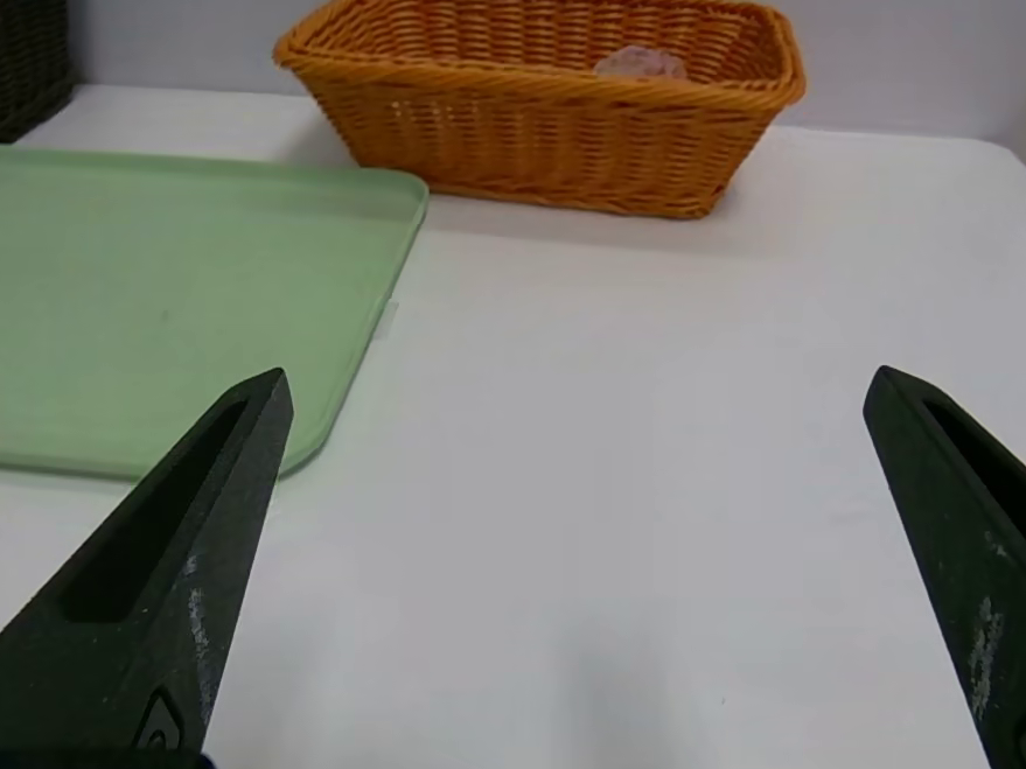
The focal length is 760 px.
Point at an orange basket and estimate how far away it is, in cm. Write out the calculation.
Position in the image: (465, 100)
Opposite edges: (322, 109), (781, 109)
Apparent size = 781 - 322 = 459 px
True size ≈ 25.2 cm
Depth = focal length · true size / apparent size = 760 · 25.2 / 459 = 41.7 cm
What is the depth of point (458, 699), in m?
0.219
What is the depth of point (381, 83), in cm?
40.8
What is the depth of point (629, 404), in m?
0.325
